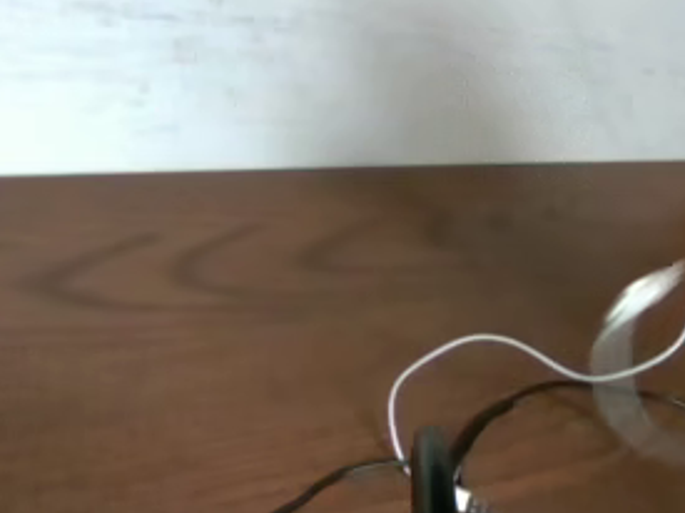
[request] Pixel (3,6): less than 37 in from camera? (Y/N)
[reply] Y
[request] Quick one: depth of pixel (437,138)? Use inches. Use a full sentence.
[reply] Relative to the camera, pixel (437,138) sits at a depth of 31 in.
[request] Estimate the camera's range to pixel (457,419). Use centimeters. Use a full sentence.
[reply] Pixel (457,419) is at a depth of 60 cm.
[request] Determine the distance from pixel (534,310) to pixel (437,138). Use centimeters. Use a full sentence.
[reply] The direct distance between pixel (534,310) and pixel (437,138) works out to 19 cm.
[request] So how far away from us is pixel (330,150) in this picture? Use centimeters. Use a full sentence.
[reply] Pixel (330,150) has a depth from the camera of 74 cm.
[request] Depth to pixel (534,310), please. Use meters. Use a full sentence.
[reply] Pixel (534,310) lies at roughly 0.72 m from the camera.
